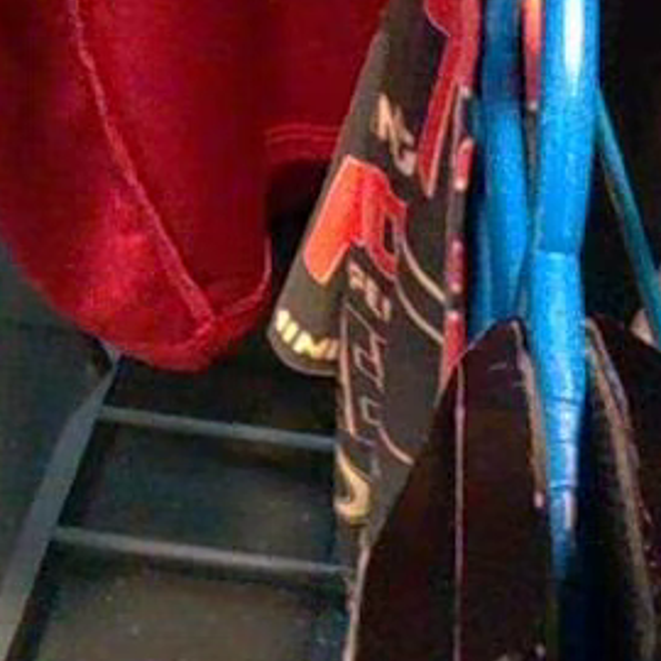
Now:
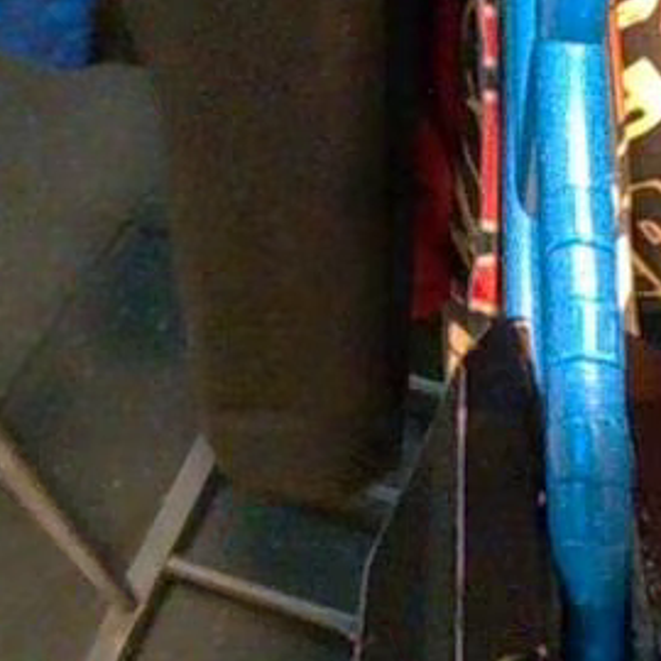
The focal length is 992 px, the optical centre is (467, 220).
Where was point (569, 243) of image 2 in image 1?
moved
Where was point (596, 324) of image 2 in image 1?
moved
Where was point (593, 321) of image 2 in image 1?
moved
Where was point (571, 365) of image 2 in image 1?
moved
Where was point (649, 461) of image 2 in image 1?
on the gripper
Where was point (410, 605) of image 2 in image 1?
on the gripper
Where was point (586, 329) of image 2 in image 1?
moved
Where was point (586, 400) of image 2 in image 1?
moved
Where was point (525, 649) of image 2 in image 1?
on the gripper
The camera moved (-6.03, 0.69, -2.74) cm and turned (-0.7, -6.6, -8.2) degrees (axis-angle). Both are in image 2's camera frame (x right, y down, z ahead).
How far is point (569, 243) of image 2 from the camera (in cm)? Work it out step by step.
Match in image 1: it moved, so can't triangulate
Estimated depth ≈ 8.0 cm
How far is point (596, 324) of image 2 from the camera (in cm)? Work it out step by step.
Match in image 1: it moved, so can't triangulate
Estimated depth ≈ 7.7 cm
